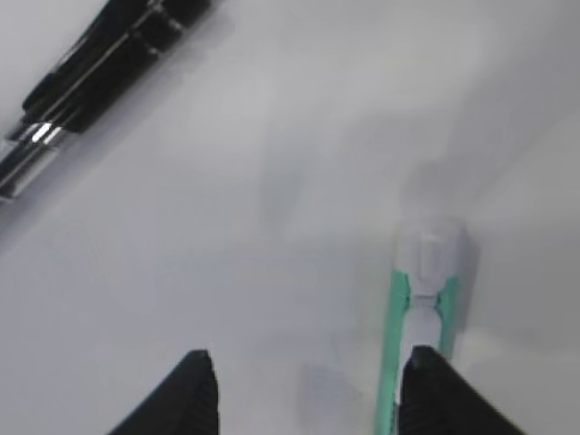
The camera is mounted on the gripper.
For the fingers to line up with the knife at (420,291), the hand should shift 1 in right.
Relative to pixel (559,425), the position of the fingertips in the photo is higher.
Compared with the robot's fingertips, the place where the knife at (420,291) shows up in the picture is higher.
